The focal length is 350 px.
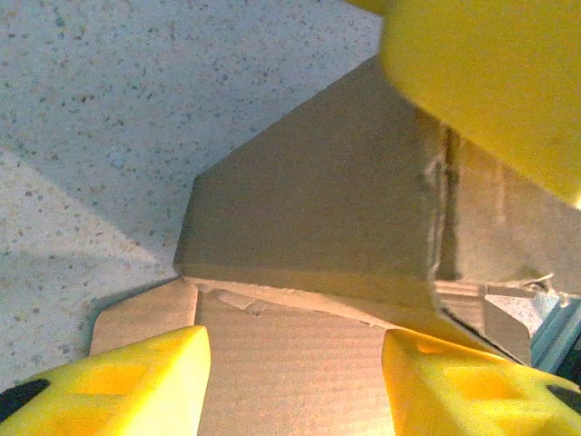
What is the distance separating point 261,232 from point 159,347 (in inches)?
1.78

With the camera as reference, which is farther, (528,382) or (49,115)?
(49,115)

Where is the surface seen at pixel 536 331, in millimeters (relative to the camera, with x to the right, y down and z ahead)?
(258, 120, 368)

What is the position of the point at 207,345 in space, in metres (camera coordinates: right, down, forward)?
(-0.022, 0.034, 0.094)

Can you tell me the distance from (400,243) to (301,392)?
18.1 centimetres

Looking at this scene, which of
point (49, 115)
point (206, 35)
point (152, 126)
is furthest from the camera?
point (206, 35)

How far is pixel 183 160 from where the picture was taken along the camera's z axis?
19.5 centimetres

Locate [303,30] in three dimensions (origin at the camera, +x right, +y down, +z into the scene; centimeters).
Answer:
(1.0, -13.5, 25.3)

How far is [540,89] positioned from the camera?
1.78 inches

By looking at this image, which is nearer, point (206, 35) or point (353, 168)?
point (353, 168)

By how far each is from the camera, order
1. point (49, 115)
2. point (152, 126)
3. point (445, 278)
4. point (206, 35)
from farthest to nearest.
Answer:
point (206, 35) > point (152, 126) > point (49, 115) > point (445, 278)

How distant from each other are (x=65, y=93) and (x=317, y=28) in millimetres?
177

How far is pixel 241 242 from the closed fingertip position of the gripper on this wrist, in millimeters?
42

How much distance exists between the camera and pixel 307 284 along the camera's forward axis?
8.6cm

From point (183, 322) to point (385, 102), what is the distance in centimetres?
15.2

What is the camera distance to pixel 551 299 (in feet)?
1.276

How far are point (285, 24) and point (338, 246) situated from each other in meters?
0.220

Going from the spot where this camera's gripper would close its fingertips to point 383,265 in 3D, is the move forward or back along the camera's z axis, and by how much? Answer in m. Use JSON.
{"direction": "back", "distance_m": 0.028}

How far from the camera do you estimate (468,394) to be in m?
0.071

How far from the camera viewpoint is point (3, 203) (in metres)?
0.150

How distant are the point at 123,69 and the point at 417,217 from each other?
0.597 ft

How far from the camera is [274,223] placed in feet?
0.343

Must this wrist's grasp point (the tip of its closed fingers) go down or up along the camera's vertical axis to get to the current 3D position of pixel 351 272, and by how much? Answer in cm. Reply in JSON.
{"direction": "up", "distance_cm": 2.3}

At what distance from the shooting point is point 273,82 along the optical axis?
233 mm

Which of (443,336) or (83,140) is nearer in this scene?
(443,336)

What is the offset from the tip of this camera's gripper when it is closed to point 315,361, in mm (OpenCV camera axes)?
(14, 56, 127)

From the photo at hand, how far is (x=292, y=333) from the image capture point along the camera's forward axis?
0.215 metres
